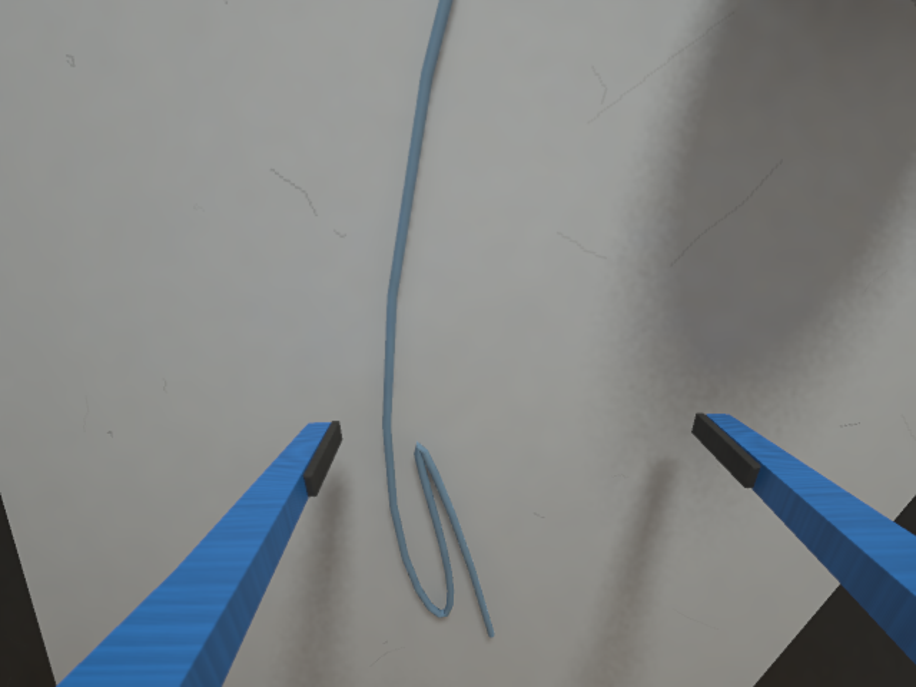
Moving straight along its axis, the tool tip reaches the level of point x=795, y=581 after 0.4 inches.
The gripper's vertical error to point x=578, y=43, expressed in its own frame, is 3.9 inches up.
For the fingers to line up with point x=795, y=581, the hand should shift 4.8 inches right.
